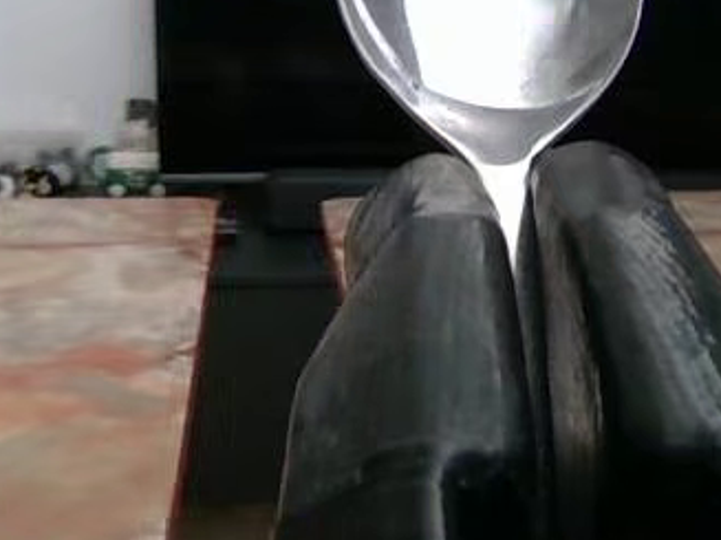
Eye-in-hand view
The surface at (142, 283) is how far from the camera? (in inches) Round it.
28 inches
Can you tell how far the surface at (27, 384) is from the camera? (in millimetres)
542 millimetres
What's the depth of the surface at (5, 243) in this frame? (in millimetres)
808 millimetres
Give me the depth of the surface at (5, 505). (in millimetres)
432 millimetres
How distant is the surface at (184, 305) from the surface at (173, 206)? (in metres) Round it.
0.28 metres
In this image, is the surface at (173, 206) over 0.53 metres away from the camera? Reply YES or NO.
YES
